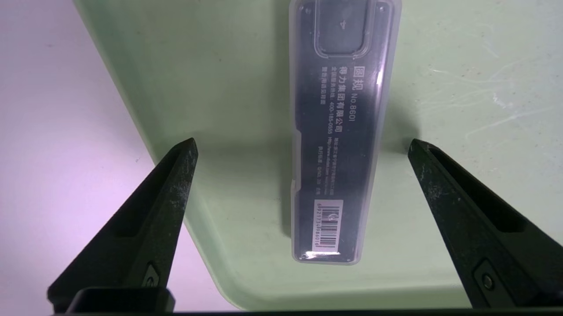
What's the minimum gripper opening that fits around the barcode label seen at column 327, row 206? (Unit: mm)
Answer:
13 mm
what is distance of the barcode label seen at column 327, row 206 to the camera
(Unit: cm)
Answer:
13.0 cm
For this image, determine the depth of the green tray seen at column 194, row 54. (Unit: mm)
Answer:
116 mm
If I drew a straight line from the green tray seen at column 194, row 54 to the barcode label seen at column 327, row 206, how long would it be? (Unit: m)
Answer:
0.088 m
